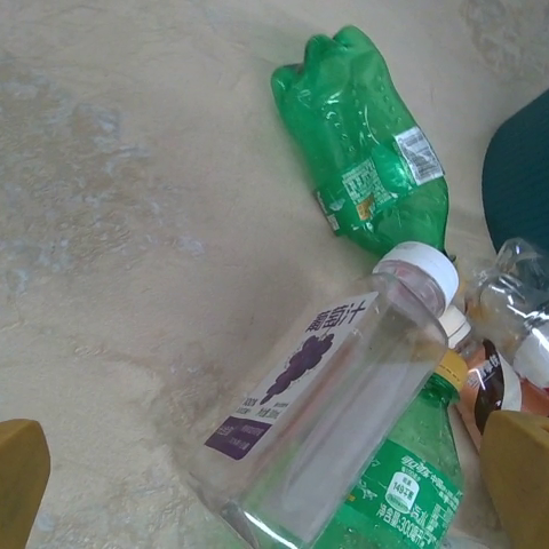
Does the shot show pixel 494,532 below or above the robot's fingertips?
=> below
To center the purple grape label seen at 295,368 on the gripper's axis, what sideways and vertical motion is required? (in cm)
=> 1.7 to the right, 5.8 down
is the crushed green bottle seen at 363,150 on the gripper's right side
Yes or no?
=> yes
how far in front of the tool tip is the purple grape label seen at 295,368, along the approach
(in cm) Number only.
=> 9.5
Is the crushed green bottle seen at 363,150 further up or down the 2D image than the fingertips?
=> up
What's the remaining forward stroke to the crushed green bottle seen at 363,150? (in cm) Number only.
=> 17.7
